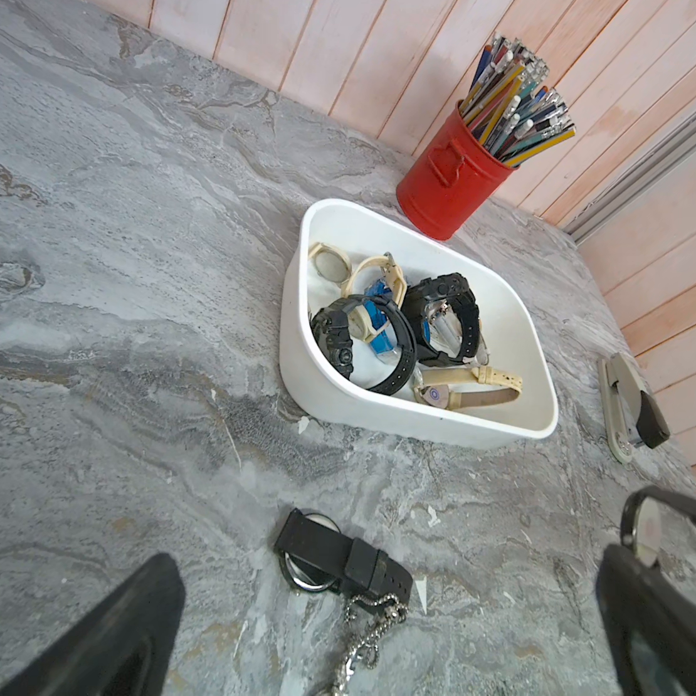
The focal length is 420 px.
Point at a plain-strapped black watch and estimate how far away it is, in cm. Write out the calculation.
Pixel: (334, 561)
Endpoints: (278, 535), (408, 601)
Size in pixels = √((408 - 278)² + (601 - 535)²) = 146 px
Real size ≈ 8.2 cm
Depth = focal length · real size / size in pixels = 420 · 8.2 / 146 = 23.6 cm
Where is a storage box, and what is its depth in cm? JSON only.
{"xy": [338, 224], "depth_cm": 33.9}
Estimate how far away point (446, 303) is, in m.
0.376
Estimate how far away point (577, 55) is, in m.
0.574
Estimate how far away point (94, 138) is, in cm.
30.8
